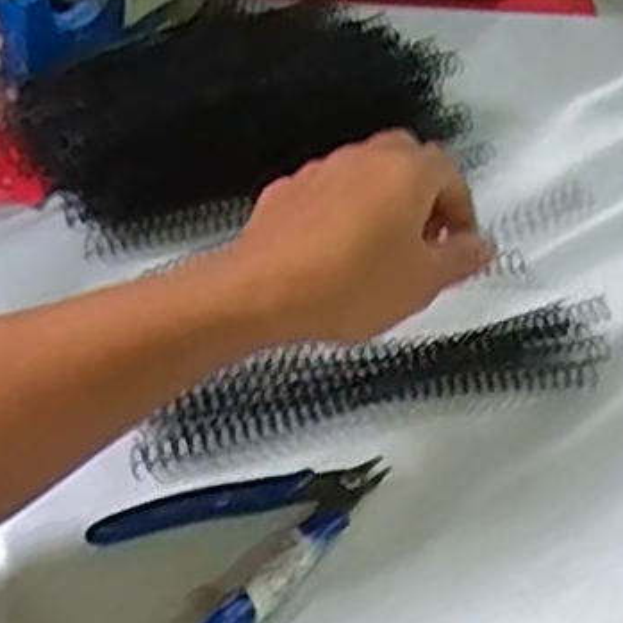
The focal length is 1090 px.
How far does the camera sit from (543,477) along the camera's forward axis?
1.547 feet

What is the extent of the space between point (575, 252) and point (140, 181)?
0.226 metres

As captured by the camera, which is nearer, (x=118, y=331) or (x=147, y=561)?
(x=118, y=331)

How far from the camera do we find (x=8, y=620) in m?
0.409

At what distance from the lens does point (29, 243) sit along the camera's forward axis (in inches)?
21.17

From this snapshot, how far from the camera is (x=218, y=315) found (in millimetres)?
367

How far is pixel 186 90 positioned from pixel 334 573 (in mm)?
242

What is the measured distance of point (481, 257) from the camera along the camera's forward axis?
443mm

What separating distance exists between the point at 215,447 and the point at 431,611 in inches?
4.39

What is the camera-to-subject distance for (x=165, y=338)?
14.25 inches

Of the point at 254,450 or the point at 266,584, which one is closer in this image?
the point at 266,584

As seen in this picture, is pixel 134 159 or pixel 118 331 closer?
pixel 118 331

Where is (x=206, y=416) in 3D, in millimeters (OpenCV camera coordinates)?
(-44, 44, 468)

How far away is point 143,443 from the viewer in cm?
45.7

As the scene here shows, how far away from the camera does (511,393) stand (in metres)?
0.496

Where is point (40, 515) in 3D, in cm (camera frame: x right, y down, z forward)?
(-10.4, 7.8, 43.0)

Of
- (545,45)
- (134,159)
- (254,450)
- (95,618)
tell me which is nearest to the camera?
(95,618)

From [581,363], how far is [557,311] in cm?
2.6

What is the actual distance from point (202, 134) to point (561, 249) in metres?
0.194

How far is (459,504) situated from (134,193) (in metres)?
0.217

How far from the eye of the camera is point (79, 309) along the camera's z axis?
0.364m

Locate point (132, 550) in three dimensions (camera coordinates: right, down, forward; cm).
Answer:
(-6.8, 9.1, 42.7)

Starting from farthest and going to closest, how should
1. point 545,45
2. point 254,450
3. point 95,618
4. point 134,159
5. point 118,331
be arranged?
point 545,45, point 134,159, point 254,450, point 95,618, point 118,331
